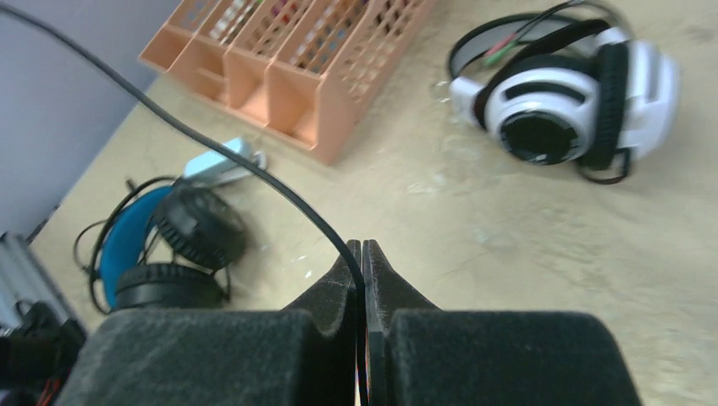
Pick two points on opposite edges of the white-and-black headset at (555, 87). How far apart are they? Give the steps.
Physical size ≈ 20.7 cm
Edge pixels: (449, 55), (671, 123)
Size in pixels = √((671 − 449)² + (123 − 55)²) = 232 px
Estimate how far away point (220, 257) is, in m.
0.39
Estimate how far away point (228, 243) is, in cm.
39.0
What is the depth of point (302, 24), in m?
0.42
